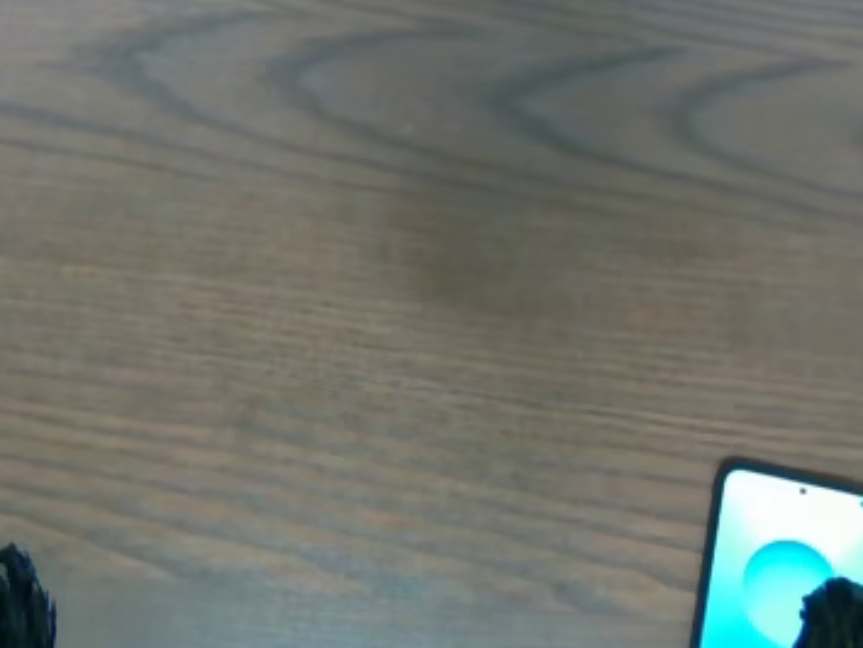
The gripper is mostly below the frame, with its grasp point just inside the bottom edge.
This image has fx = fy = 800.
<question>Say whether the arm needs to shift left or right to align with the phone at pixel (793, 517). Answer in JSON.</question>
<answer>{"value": "right"}</answer>
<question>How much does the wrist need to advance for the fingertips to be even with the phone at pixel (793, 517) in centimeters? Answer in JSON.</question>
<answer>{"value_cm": 21.5}</answer>
